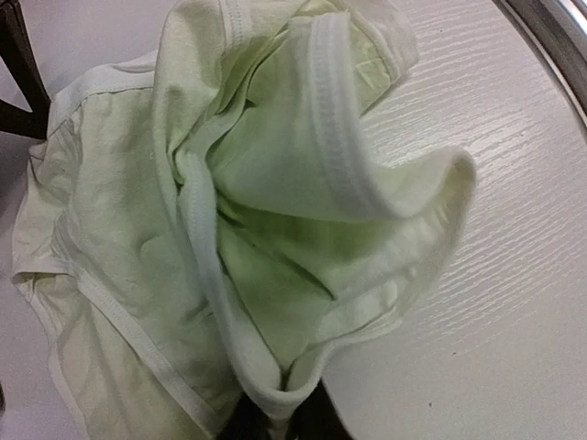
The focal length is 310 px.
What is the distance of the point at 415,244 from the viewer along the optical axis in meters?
0.10

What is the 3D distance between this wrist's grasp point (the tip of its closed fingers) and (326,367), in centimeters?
1.7

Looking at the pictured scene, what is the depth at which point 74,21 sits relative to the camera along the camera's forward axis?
167mm

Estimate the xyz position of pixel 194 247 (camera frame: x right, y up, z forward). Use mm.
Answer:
(-26, -10, 89)

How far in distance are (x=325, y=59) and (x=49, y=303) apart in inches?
6.51

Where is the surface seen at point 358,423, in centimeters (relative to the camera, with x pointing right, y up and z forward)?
(2.7, -7.6, 9.4)

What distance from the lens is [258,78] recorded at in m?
0.10

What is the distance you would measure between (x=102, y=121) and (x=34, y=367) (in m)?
0.16

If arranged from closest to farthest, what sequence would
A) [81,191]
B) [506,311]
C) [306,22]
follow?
[306,22] < [506,311] < [81,191]

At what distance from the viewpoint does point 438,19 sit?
107 millimetres

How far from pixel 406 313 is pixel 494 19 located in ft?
0.44

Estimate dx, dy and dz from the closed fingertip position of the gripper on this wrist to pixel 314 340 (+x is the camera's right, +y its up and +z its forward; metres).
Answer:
(0.010, 0.013, 0.000)

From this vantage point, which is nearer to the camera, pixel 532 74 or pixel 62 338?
pixel 532 74

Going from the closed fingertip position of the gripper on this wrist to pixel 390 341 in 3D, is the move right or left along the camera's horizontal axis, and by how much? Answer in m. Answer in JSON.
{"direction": "right", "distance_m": 0.036}

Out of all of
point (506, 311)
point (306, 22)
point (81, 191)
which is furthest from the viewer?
point (81, 191)

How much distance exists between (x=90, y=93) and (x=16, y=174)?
0.349 feet

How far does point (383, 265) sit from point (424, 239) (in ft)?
0.06

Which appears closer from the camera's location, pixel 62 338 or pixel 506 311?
pixel 506 311

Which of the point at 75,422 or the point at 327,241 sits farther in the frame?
the point at 75,422

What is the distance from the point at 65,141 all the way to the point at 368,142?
132 mm

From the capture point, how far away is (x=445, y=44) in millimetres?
105

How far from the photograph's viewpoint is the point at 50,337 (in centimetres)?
12.3

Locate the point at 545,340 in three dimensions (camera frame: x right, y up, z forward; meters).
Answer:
(0.098, -0.047, 0.082)

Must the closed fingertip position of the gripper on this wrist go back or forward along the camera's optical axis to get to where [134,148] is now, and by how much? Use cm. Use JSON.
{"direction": "forward", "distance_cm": 2.2}

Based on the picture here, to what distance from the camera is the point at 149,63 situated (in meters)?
0.12

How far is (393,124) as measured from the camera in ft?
0.35

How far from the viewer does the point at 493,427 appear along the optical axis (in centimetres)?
8.1
